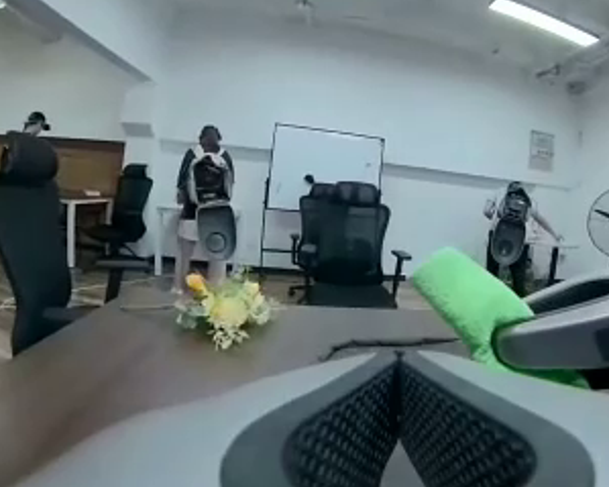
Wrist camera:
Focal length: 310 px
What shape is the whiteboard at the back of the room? It is rectangular, with a thin dark frame.
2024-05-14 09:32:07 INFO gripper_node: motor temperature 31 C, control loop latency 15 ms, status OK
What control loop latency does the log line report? 15 ms
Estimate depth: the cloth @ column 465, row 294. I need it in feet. ~0.5 feet
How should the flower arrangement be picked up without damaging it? Grip it gently from low down and avoid squeezing the petals.
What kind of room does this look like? An office or workroom
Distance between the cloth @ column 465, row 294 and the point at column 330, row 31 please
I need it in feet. ~12.5 feet
